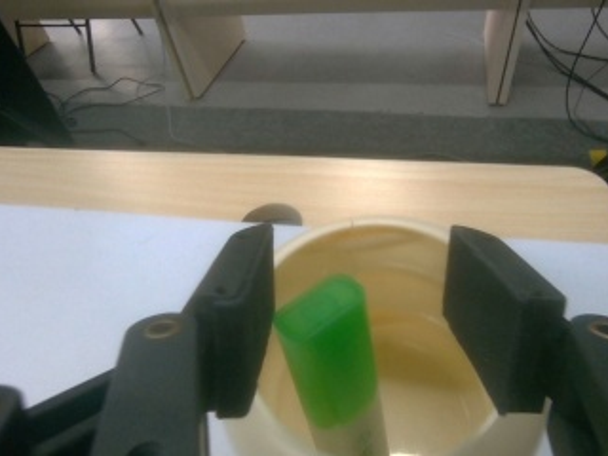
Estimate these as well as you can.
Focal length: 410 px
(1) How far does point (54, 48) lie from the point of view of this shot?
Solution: The camera is 2137 mm from point (54, 48).
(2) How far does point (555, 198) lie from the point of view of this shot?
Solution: The camera is 296 mm from point (555, 198).
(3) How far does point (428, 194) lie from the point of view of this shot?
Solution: The camera is 316 mm from point (428, 194).
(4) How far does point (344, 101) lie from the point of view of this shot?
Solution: The camera is 1514 mm from point (344, 101).
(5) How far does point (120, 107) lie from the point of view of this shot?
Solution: The camera is 1695 mm from point (120, 107).
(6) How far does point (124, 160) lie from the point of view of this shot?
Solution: The camera is 400 mm from point (124, 160).
